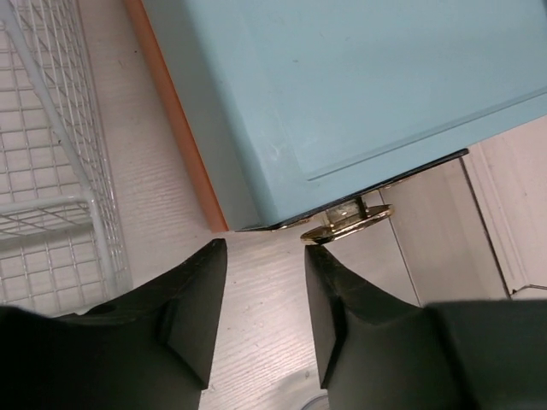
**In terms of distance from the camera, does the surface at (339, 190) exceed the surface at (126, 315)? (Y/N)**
Y

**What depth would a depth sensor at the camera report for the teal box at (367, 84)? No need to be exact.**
11 centimetres

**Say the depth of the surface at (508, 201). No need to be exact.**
32 centimetres

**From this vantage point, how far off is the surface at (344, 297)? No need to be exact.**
8 centimetres

